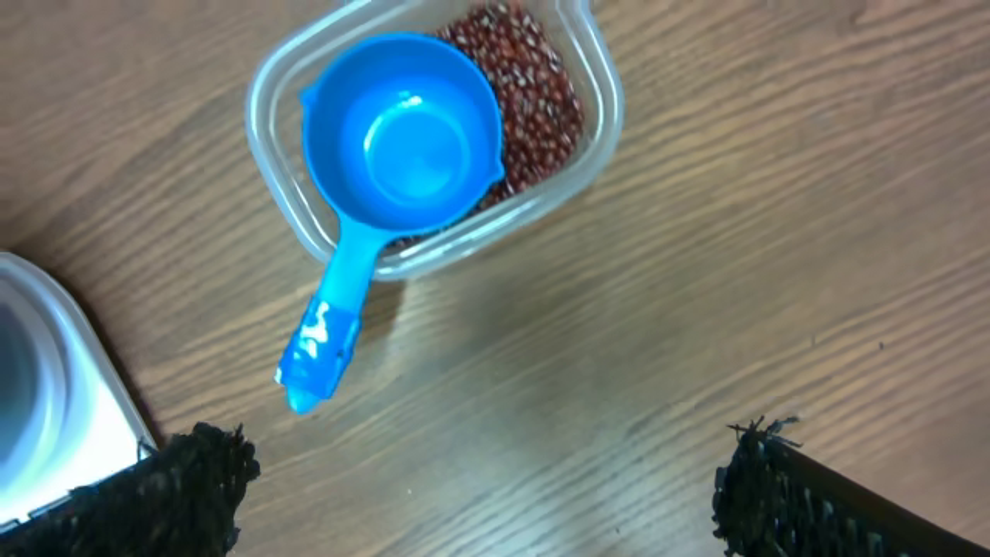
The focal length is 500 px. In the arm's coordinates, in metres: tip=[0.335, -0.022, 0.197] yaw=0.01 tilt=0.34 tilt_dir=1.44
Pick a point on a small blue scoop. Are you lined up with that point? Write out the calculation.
Small blue scoop: at (399, 105)
Where the gripper would land: (474, 303)
Error right in the image ≈ -0.040 m
Error up in the image ≈ 0.107 m
Image right, in the arm's axes = (cos(yaw), sin(yaw)) = (cos(0.01), sin(0.01)) = (1.000, 0.010)
Image up, in the arm's axes = (-sin(yaw), cos(yaw)) = (-0.010, 1.000)
Move = error right × image right + error up × image up = -0.040 × (1.000, 0.010) + 0.107 × (-0.010, 1.000) = (-0.041, 0.107) m
New position = tip + move = (0.335, -0.022) + (-0.041, 0.107) = (0.294, 0.085) m
Length of the move = √((-0.041)² + 0.107²) = 0.115 m
Lined up (within 0.02 m)? 0.115 ≥ 0.02, so no
